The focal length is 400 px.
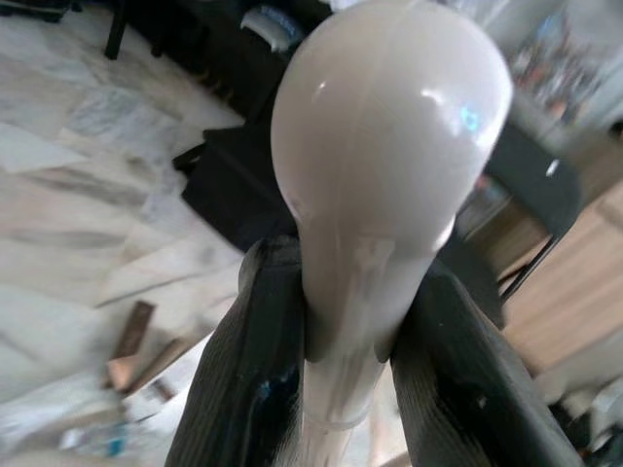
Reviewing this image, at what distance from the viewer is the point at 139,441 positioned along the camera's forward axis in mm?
713

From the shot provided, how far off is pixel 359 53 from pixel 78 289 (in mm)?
945

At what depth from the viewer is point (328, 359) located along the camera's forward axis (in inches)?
3.22

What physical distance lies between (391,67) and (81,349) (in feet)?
2.972

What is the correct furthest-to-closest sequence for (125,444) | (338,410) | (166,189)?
(166,189), (125,444), (338,410)

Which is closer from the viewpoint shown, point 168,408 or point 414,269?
point 414,269

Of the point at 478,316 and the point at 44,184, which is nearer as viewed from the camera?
the point at 478,316

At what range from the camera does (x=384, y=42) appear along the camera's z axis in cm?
6.1

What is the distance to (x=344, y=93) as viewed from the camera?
0.204 feet

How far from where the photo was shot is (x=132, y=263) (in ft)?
3.075

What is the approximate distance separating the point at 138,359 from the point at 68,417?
0.505 ft

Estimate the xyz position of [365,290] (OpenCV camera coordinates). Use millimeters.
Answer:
(8, 9, 66)

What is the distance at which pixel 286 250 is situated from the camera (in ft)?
0.272

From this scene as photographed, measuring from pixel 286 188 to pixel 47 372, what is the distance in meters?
0.883

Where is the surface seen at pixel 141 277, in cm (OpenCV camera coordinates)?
(-41.2, 10.4, 92.6)

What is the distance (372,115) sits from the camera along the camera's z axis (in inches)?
2.42

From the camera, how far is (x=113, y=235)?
3.141 feet

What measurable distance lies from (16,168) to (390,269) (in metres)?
1.135

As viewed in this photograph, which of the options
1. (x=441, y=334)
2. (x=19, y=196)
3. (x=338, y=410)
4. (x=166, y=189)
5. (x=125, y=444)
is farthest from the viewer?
(x=166, y=189)

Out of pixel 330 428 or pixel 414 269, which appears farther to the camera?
pixel 330 428

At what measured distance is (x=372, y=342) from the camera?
7.7 centimetres

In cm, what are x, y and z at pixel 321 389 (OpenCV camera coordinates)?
(0.1, 3.7, 9.4)

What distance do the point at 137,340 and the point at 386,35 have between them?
85.9cm
